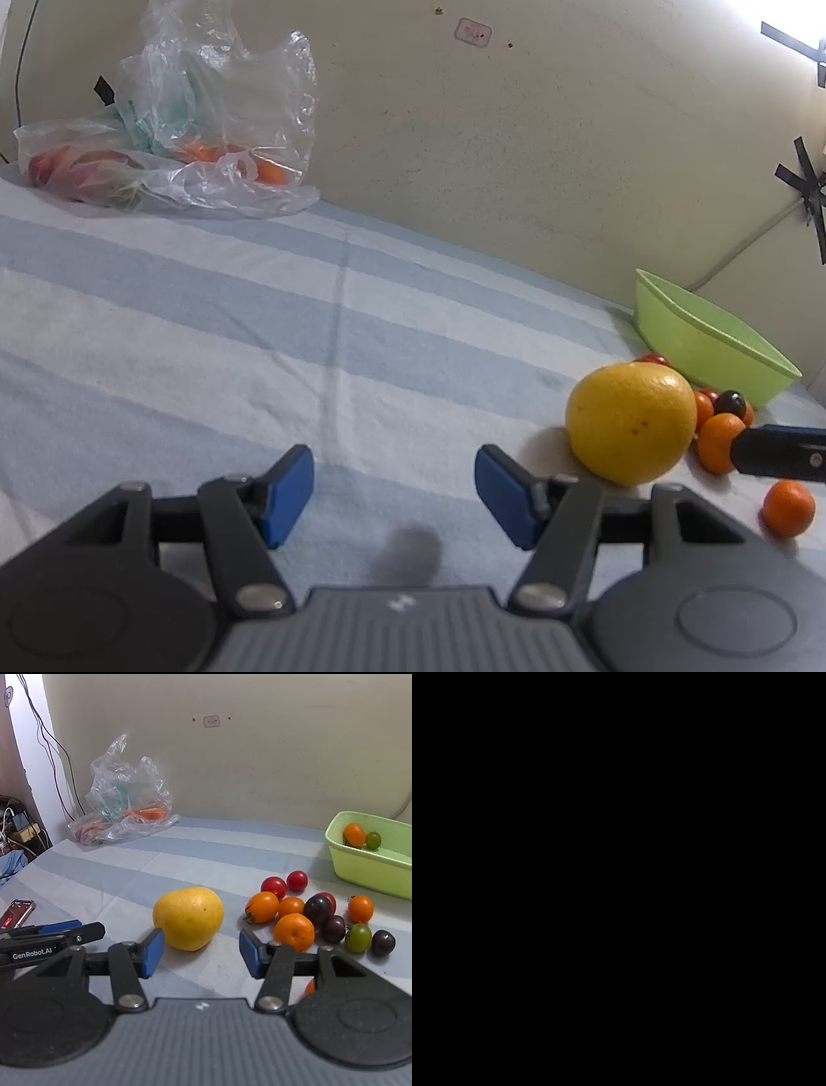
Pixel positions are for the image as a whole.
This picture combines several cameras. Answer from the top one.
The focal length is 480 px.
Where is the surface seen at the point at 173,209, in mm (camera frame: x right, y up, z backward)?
(-185, 100, -327)

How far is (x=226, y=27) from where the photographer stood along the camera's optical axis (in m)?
0.360

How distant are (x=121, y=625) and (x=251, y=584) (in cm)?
2.2

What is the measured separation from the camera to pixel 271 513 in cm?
10.0

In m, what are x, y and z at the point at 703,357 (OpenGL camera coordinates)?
(0.259, -0.018, -0.366)

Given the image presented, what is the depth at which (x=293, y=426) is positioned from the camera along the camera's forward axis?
7.37 inches

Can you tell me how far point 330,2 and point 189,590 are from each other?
0.504 meters

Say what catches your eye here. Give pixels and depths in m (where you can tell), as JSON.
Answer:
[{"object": "lone small orange fruit", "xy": [788, 507], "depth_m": 0.209}, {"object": "clear plastic bag", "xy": [194, 145]}]

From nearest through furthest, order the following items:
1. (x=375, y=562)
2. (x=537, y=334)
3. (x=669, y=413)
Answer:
(x=375, y=562), (x=669, y=413), (x=537, y=334)

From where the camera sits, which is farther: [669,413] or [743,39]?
[743,39]

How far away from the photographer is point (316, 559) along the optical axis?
13.9cm

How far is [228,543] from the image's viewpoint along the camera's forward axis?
0.073 meters

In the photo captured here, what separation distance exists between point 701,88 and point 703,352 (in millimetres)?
322

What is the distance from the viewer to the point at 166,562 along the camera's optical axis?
11.4 centimetres

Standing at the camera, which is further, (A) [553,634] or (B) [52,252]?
(B) [52,252]

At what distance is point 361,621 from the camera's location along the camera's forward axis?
5.4 centimetres

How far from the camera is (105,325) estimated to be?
0.195 m

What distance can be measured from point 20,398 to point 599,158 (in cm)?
54.5
